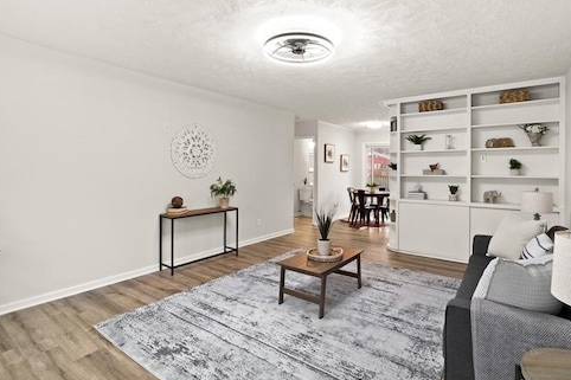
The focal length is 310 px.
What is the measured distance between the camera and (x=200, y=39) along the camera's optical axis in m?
2.72

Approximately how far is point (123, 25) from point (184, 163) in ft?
6.85

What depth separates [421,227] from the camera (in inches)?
190

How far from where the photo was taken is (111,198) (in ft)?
11.9

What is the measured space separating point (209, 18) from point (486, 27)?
218 cm

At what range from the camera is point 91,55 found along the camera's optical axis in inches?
125

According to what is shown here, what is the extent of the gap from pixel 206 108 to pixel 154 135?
0.92 metres

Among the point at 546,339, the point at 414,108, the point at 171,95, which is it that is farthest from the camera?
the point at 414,108

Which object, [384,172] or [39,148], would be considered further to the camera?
[384,172]

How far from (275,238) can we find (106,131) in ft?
11.1

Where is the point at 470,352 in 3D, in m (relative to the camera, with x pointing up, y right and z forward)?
(-0.77, 0.89, 1.54)

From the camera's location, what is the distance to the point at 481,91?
4.27 metres

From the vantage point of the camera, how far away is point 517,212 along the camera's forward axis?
12.2 feet

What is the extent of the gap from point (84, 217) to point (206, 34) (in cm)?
231

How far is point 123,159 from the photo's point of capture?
3.69 metres

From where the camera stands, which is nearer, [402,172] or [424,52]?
[424,52]

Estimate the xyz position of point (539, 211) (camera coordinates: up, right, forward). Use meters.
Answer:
(-0.21, 2.67, 3.23)

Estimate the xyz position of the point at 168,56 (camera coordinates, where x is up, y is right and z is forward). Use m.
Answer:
(1.37, -1.18, 3.15)

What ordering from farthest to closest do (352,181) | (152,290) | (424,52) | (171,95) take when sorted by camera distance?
(352,181) > (171,95) > (152,290) > (424,52)

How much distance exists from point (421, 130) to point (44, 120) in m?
4.87

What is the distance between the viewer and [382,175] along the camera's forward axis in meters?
9.29

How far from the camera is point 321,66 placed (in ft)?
11.2

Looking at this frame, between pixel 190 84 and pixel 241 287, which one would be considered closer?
pixel 241 287
